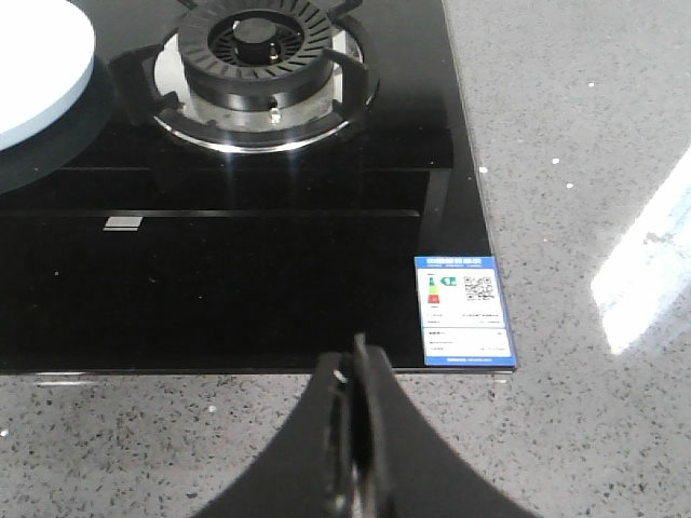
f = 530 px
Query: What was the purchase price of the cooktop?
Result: The photo does not show this.
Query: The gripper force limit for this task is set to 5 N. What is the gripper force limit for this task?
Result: 5 N.
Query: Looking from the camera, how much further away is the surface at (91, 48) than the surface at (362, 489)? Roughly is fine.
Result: Approximately 288 millimeters.
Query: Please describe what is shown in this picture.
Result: The picture shows a glossy black gas cooktop with a visible burner, a white round object at the upper left and a printed label at one corner, surrounded by a speckled grey countertop, with a dark gripper at the bottom.
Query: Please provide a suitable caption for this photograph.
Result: A black gas cooktop set in a speckled grey countertop.
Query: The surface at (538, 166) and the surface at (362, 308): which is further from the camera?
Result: The surface at (538, 166).
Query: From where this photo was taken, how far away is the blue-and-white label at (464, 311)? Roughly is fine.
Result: Approximately 287 millimeters.
